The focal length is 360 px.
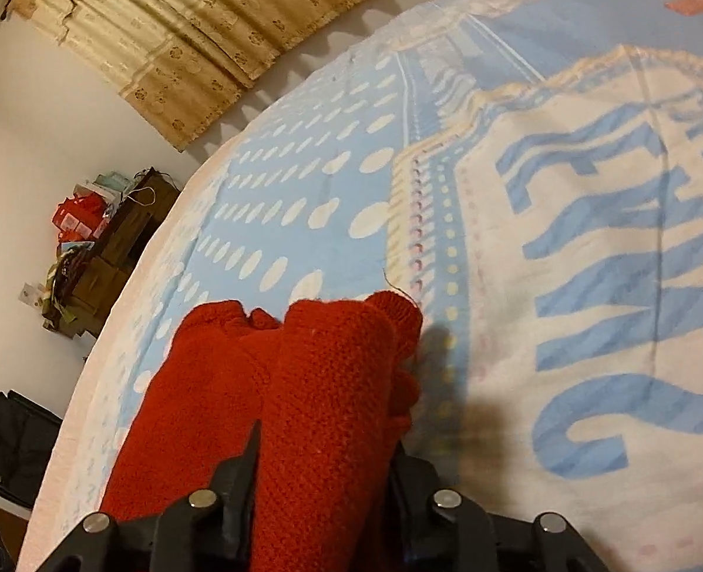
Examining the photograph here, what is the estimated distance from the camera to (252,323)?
202 millimetres

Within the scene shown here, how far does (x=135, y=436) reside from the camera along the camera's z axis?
0.529 feet

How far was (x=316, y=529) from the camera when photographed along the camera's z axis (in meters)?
0.062

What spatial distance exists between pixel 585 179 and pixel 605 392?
0.321 feet

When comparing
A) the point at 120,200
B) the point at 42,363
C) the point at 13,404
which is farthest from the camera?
the point at 120,200

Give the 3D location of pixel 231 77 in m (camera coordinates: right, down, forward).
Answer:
(-0.619, -1.168, 1.672)

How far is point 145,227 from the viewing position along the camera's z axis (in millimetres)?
2050

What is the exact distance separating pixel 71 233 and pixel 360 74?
234.6cm

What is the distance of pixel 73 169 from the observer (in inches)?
83.60

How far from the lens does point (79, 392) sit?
606 millimetres

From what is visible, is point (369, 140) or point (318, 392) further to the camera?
point (369, 140)

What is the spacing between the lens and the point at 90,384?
56.9 cm

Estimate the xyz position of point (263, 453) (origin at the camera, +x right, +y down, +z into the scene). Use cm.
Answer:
(-2.1, 4.0, 7.8)

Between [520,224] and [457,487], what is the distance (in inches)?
4.37

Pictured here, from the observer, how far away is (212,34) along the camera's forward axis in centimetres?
145.8

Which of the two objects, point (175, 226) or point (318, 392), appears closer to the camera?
point (318, 392)

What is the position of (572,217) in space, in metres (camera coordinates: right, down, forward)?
(0.092, -0.031, 0.130)

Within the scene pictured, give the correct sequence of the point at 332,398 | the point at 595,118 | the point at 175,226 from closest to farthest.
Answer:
the point at 332,398 < the point at 595,118 < the point at 175,226

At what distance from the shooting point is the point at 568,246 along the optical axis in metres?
0.125

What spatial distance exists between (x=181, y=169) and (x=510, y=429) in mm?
2572

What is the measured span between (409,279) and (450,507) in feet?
0.377

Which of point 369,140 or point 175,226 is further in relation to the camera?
point 175,226

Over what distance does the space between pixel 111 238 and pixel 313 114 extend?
5.985 feet
